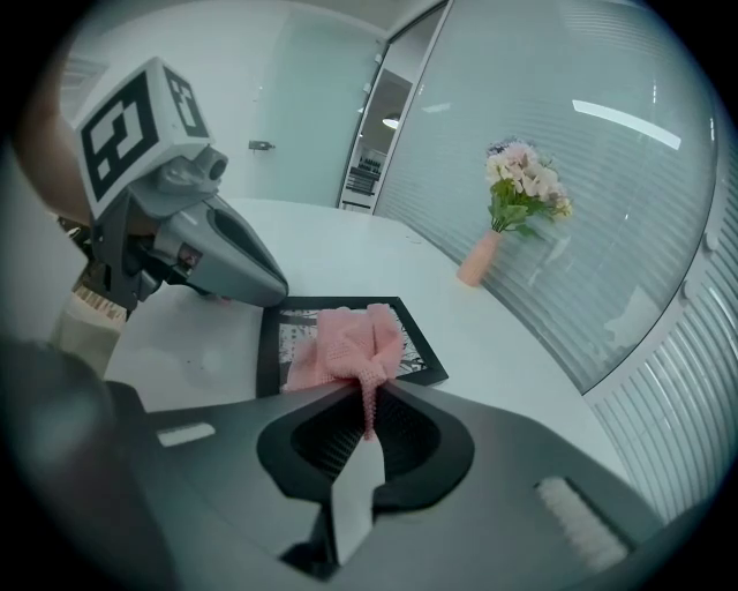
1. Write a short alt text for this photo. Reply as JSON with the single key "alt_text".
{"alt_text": "Fisheye view from a gripper on a white table, with soft textured fabric, a black-bordered flat item, a flower vase and a second gripper."}
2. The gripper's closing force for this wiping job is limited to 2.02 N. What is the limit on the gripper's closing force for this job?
The closing force is limited to 2.02 N.
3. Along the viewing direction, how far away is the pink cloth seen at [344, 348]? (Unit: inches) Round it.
~4 inches
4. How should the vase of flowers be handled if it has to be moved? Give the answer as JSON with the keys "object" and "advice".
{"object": "vase of flowers", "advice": "Grip the body of the vase gently, keep it upright and avoid crushing the petals."}
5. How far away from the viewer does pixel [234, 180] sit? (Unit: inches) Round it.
~46 inches
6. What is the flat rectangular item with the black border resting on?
The white table
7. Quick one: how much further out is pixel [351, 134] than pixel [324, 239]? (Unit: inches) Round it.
~38 inches
